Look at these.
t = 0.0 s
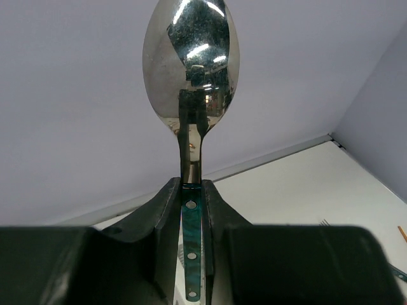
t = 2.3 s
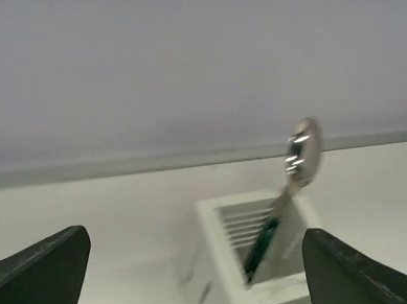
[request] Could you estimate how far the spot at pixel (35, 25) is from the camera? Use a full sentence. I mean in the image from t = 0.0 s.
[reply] From the lens, the spot at pixel (35, 25) is about 246 millimeters away.
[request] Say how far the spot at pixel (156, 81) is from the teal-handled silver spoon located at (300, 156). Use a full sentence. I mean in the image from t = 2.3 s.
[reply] The real-world distance between the spot at pixel (156, 81) and the teal-handled silver spoon located at (300, 156) is approximately 196 millimeters.
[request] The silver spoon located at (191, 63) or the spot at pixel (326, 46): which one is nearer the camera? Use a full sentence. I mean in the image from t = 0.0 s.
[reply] Of the spot at pixel (326, 46) and the silver spoon located at (191, 63), the one nearer the lens is the silver spoon located at (191, 63).
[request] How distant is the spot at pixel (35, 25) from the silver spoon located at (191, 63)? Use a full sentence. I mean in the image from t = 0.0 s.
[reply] Measured point to point, the silver spoon located at (191, 63) and the spot at pixel (35, 25) are 233 millimeters apart.
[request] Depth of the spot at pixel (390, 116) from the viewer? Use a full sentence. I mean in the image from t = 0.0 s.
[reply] The camera is separated from the spot at pixel (390, 116) by 607 millimeters.
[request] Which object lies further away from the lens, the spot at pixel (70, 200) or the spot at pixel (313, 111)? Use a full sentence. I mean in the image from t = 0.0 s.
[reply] Given the spot at pixel (70, 200) and the spot at pixel (313, 111), the farther one from the lens is the spot at pixel (313, 111).
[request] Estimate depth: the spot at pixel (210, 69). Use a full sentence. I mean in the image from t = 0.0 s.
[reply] The spot at pixel (210, 69) is at a depth of 108 millimeters.
